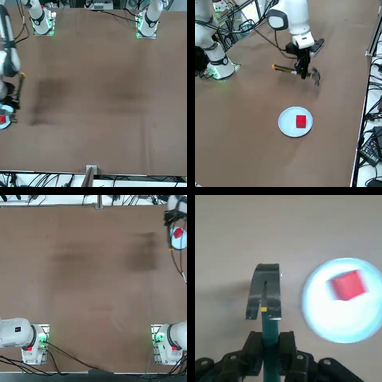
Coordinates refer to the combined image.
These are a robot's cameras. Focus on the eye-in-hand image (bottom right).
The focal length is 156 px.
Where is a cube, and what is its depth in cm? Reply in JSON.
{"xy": [347, 284], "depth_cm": 30.0}
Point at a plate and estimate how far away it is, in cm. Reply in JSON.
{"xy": [341, 322], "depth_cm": 34.4}
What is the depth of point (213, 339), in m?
0.329
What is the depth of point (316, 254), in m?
0.341
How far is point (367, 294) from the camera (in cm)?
34.8
